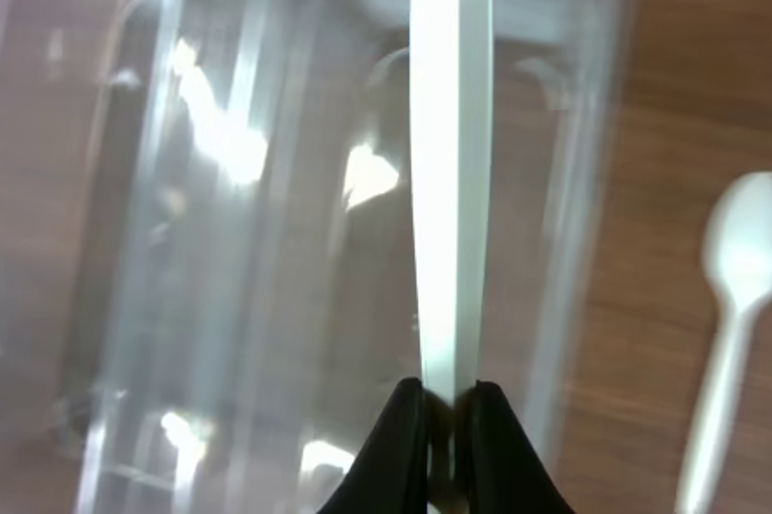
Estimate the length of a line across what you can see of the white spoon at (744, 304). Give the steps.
Physical span ≈ 14.1 cm
Edge pixels: (722, 465), (763, 173)
Span in the image = √((763 − 722)² + (465 − 173)²) = 295 px
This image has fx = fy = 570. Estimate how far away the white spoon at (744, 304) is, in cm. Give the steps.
Depth = focal length × physical span ÷ span in the image = 570 × 14.1 ÷ 295 = 27.2 cm
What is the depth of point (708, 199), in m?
0.27
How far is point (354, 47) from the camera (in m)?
0.31
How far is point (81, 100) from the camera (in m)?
0.34
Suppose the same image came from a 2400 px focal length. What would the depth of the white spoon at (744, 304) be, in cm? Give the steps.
Depth = focal length × physical span ÷ span in the image = 2400 × 14.1 ÷ 295 = 114.7 cm
